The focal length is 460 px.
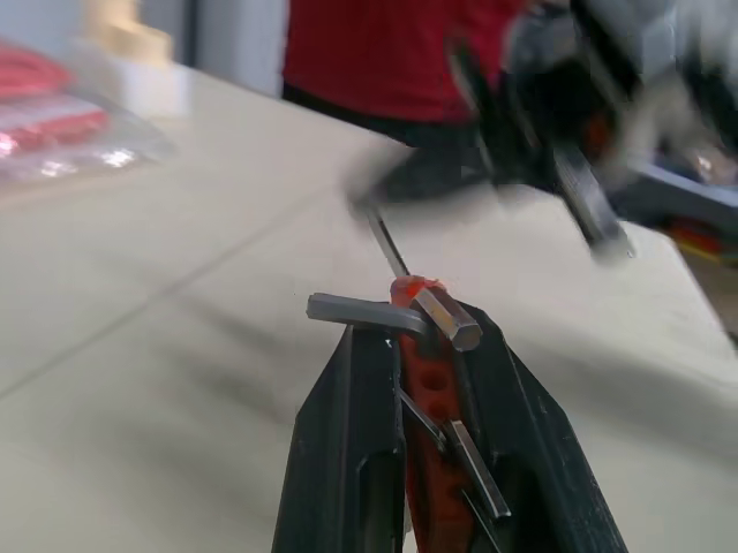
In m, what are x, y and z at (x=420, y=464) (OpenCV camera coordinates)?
(0.007, 0.028, 0.067)

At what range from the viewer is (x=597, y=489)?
5.8 cm

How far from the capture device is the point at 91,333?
0.220 metres

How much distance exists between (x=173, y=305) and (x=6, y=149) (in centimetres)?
16.5

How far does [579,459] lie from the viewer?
0.061 meters

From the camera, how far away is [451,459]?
6.5 cm

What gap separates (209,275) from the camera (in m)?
0.280

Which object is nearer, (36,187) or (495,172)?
(495,172)

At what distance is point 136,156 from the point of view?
1.207 feet

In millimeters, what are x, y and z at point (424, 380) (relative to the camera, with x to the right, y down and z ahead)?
(9, 17, 76)

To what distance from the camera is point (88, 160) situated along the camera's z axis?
1.087 feet

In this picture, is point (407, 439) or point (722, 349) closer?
point (407, 439)

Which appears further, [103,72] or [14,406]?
[103,72]

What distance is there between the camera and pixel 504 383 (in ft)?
0.224

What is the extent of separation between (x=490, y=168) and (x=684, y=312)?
1.162ft

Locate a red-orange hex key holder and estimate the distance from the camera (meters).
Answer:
[424,461], 0.066 meters

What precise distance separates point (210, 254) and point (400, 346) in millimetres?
248

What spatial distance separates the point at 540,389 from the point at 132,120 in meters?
0.410
